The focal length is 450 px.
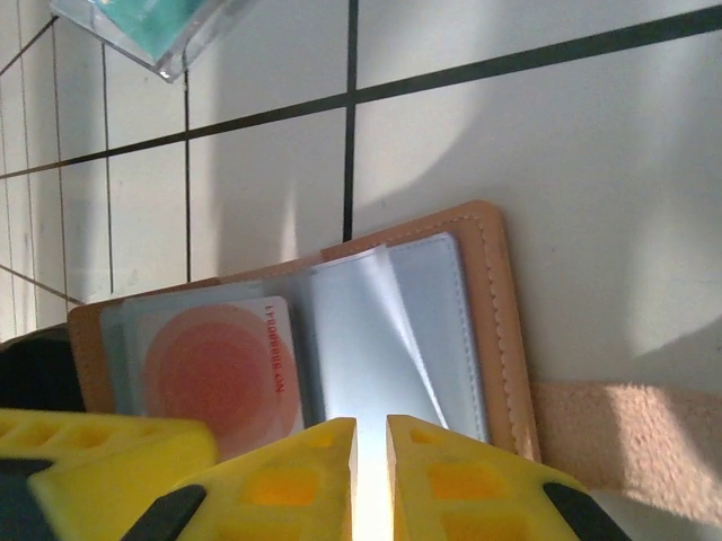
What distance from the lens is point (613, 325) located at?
8.6 centimetres

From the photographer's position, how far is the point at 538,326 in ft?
0.313

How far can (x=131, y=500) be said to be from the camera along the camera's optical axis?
0.345 ft

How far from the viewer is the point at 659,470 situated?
0.266ft

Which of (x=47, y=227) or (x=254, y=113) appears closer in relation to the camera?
(x=254, y=113)

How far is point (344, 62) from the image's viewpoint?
0.129m

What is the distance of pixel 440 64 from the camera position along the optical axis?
0.353ft

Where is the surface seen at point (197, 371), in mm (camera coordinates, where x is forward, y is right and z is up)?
(139, -51, -30)

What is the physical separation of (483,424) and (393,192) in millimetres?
62

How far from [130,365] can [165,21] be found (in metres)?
0.130

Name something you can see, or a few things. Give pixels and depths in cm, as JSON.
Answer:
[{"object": "card holder", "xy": [339, 326], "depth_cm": 12.5}, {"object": "orange disc", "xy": [213, 366], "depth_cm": 13.9}]

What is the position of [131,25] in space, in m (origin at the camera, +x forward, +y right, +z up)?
(0.174, -0.091, 0.099)

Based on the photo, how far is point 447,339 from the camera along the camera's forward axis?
10.4 cm

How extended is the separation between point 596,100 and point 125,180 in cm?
23.8

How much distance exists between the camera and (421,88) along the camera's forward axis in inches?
4.40

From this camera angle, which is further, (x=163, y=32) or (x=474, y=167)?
(x=163, y=32)

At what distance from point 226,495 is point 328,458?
1.7 centimetres

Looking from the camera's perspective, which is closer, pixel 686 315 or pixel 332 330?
pixel 686 315
